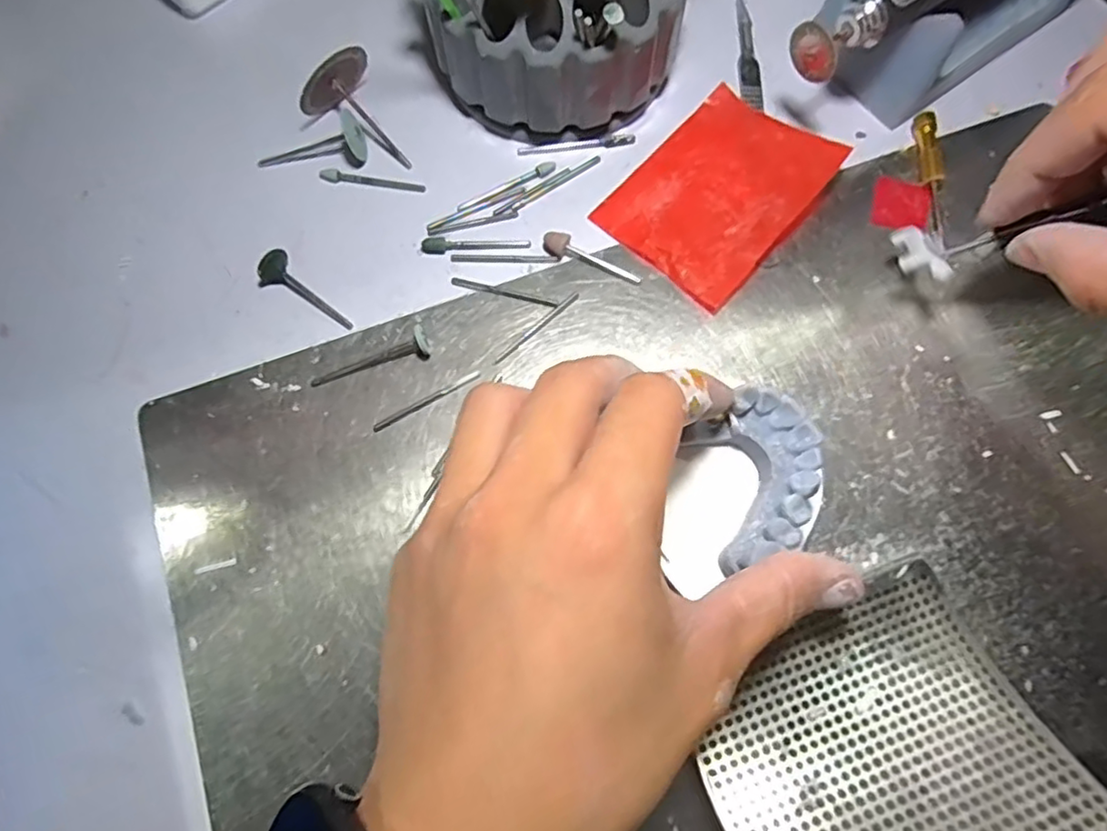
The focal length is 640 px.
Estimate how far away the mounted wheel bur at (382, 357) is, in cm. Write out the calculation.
Edge pixels: (313, 387), (423, 328)
Actual size: about 4.7 cm
Apparent size = sqrt((423 - 313)^2 + (387 - 328)^2) = 125 px
Distance from the camera = focal length * actual size / apparent size = 640 * 4.7 / 125 = 24.1 cm
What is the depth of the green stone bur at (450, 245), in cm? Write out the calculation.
Edge pixels: (420, 245), (530, 245)
Actual size: about 4.5 cm
Apparent size = 530 - 420 = 110 px
Distance from the camera = focal length * actual size / apparent size = 640 * 4.5 / 110 = 26.2 cm
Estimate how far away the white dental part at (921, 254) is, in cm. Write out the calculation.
Edge pixels: (890, 235), (953, 275)
Actual size: about 2.7 cm
Apparent size = sqrt((953 - 890)^2 + (275 - 235)^2) = 75 px
Distance from the camera = focal length * actual size / apparent size = 640 * 2.7 / 75 = 23.0 cm
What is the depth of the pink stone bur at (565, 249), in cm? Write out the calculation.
Edge pixels: (542, 244), (639, 277)
Actual size: about 4.1 cm
Apparent size = sqrt((639 - 542)^2 + (277 - 244)^2) = 102 px
Distance from the camera = focal length * actual size / apparent size = 640 * 4.1 / 102 = 25.7 cm
